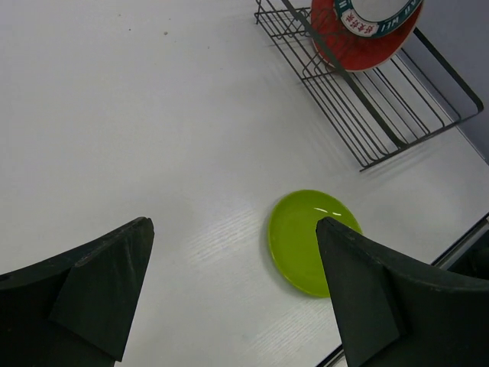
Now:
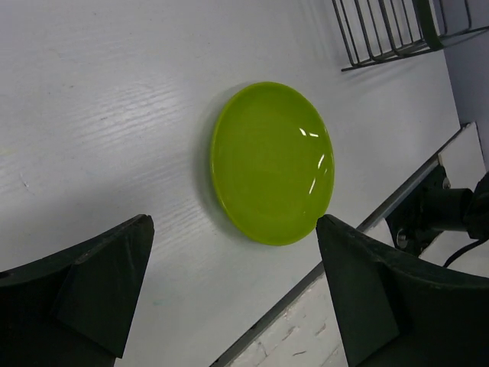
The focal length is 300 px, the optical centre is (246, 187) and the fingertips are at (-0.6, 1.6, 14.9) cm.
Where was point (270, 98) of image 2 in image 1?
[301, 198]
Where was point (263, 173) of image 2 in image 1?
[303, 245]
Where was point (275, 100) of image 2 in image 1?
[304, 199]
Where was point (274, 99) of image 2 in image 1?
[304, 198]
